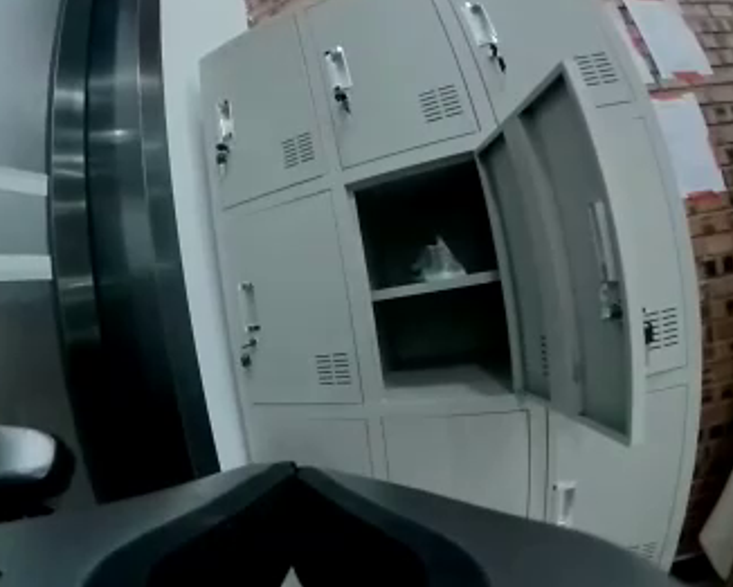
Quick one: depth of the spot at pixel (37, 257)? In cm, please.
49.9 cm
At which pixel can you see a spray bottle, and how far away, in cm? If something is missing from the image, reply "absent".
absent
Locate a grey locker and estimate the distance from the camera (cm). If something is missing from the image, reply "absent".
(270, 124), 67.2 cm
